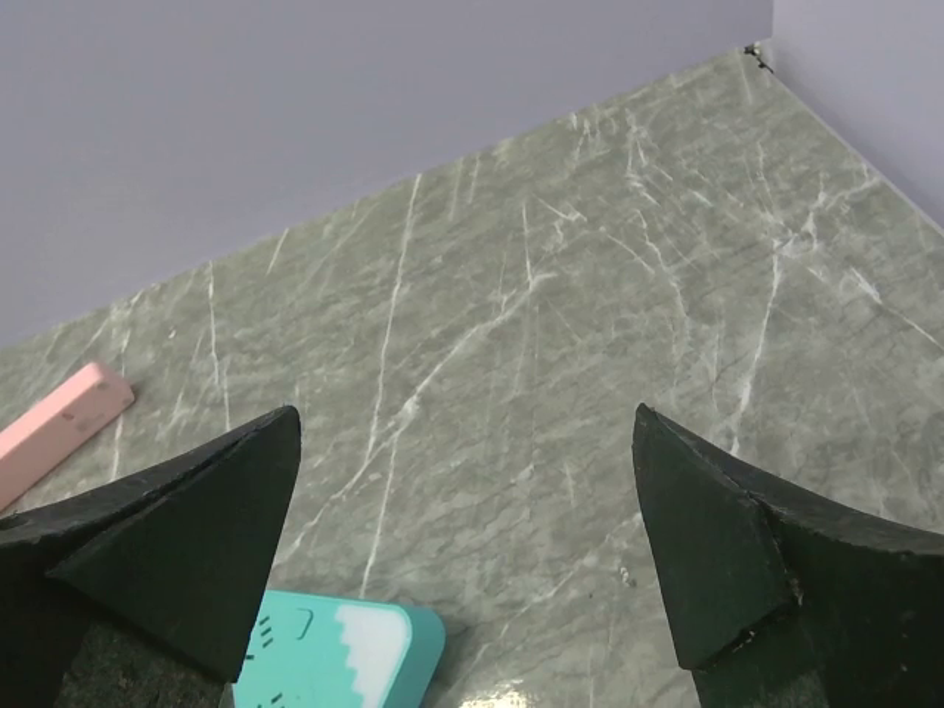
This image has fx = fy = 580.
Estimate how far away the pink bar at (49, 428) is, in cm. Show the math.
Physical span ≈ 4.9 cm
Opposite edges: (33, 408), (70, 454)
Span in the image = √((70 - 33)² + (454 - 408)²) = 59 px
Depth = focal length × physical span / span in the image = 580 × 4.9 / 59 = 48.2 cm
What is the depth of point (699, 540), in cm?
10.0
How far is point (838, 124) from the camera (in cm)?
47.0
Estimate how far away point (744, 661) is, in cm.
8.4
